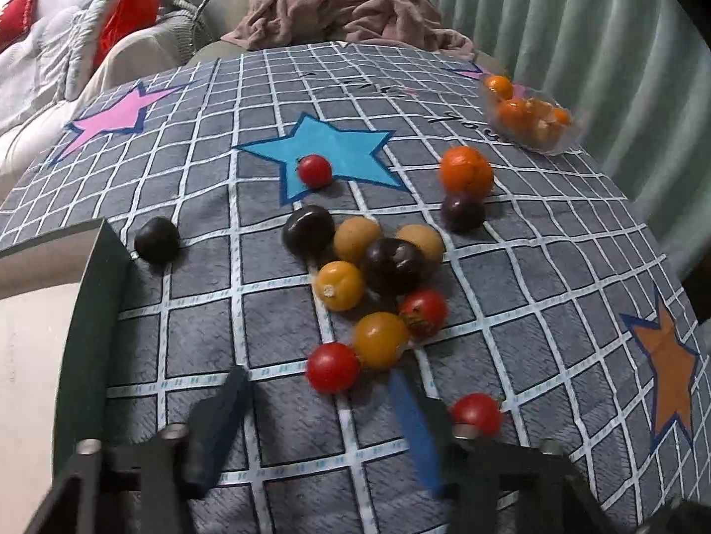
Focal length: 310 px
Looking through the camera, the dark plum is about 16 centimeters away.
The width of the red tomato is 2 centimeters.
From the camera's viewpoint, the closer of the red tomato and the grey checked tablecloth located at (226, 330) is the red tomato.
